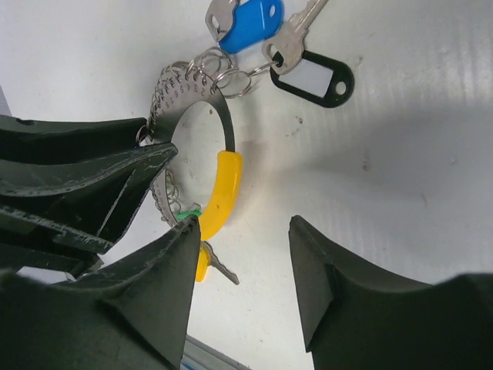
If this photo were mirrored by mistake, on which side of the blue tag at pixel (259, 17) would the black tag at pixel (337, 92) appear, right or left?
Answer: left
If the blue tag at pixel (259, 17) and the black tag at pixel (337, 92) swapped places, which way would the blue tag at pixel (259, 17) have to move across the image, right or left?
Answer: right
